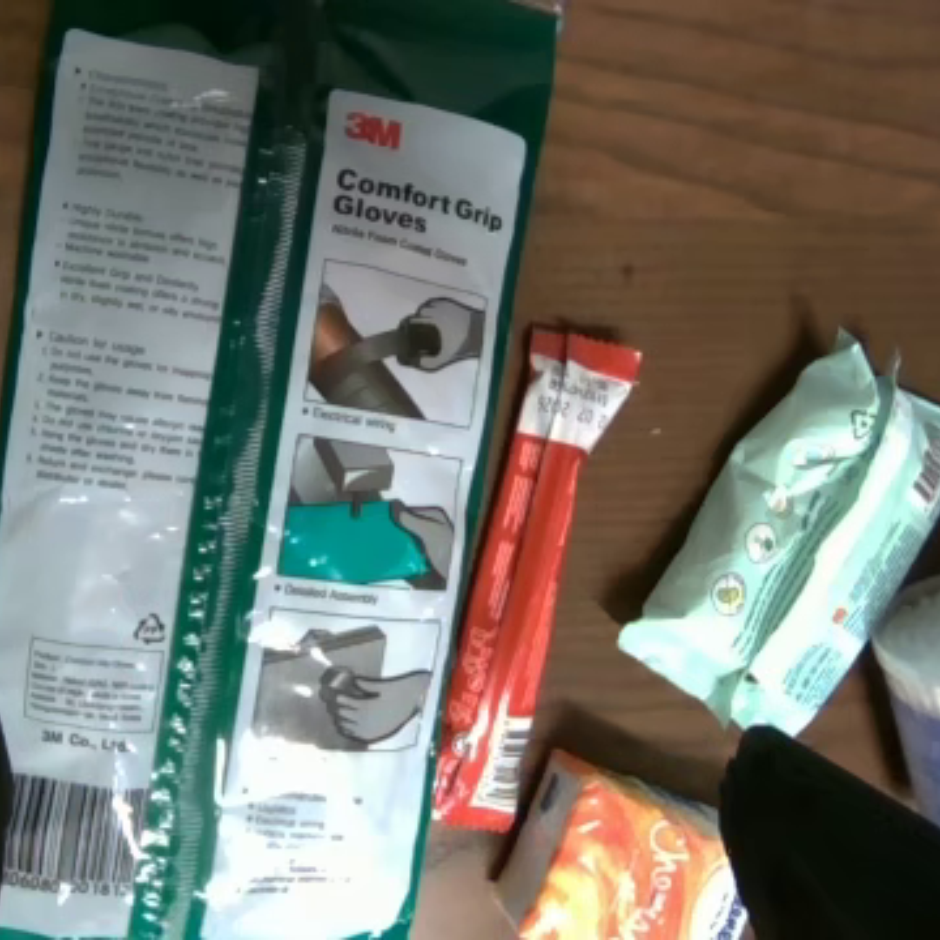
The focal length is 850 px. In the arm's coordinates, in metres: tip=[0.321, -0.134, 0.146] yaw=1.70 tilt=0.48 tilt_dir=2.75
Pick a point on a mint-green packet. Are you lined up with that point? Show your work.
Mint-green packet: at (842, 473)
Where the gripper would land: (245, 572)
Gap right in the picture ≈ 0.181 m
Gap up in the picture ≈ 0.026 m
Picture right, in the arm's axes = (cos(yaw), sin(yaw)) = (cos(1.70), sin(1.70)) = (-0.129, 0.992)
Picture up, in the arm's axes = (-sin(yaw), cos(yaw)) = (-0.992, -0.129)
Move = gap right * picture right + gap up * picture up = 0.181 * (-0.129, 0.992) + 0.026 * (-0.992, -0.129) = (-0.049, 0.176) m
Goal = tip + move = (0.321, -0.134) + (-0.049, 0.176) = (0.272, 0.042) m
Length of the move = sqrt((-0.049)^2 + 0.176^2) = 0.183 m
Lined up (within 0.02 m)? 0.183 >= 0.02, so no
